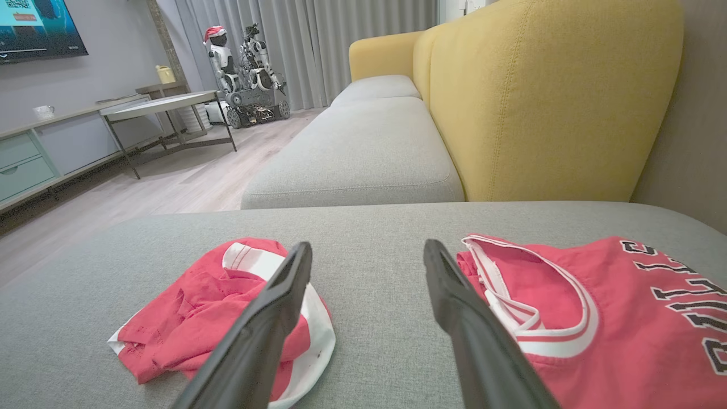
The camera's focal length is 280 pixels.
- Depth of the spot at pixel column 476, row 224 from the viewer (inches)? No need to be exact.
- About 16 inches
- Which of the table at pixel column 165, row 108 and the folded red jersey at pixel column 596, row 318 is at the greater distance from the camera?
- The table
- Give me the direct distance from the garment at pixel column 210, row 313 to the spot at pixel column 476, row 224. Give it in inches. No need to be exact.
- About 13 inches
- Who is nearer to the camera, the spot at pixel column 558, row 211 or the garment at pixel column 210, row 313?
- The garment at pixel column 210, row 313
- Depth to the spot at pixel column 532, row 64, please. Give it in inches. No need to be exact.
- About 18 inches
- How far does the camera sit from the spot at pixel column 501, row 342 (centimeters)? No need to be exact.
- About 7 centimeters
